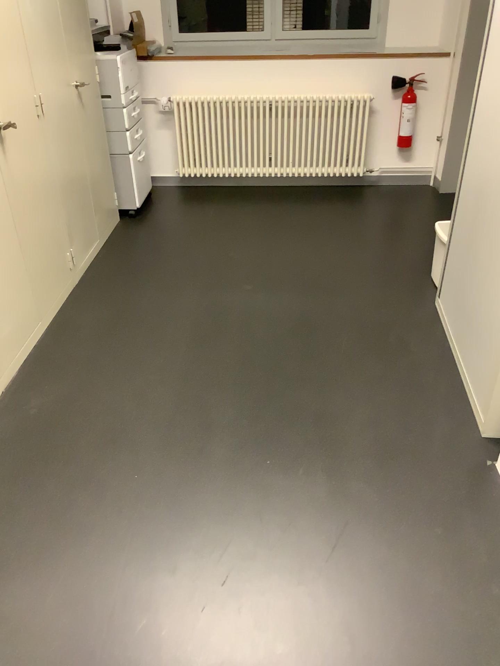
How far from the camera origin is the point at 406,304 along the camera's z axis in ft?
9.36

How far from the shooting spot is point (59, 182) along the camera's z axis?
2.83 m

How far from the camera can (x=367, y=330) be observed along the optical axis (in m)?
2.66

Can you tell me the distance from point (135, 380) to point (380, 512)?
114cm

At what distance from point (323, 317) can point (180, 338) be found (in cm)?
72

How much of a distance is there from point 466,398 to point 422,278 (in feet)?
3.49

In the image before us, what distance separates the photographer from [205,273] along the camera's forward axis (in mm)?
3209

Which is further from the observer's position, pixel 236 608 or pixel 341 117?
pixel 341 117

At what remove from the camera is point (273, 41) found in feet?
15.2

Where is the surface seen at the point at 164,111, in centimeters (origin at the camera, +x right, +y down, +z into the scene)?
(-66, -166, 429)

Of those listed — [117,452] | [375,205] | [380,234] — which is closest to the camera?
[117,452]

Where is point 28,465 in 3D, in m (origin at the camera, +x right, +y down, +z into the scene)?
(-0.77, 0.49, 1.95)

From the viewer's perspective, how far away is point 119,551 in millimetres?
1645

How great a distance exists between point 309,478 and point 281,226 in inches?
89.2

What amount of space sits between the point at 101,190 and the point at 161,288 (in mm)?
970

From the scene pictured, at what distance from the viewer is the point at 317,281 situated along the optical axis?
3.10m

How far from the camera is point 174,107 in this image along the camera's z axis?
4.18m

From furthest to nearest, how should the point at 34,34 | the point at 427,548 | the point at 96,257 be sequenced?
the point at 96,257 > the point at 34,34 > the point at 427,548

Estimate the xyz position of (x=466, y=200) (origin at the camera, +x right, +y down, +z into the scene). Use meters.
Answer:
(0.94, -0.55, 2.41)

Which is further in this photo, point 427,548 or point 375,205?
point 375,205

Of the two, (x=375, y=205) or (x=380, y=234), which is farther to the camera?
(x=375, y=205)

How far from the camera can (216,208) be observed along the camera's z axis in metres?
4.12

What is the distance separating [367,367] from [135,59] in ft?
9.27
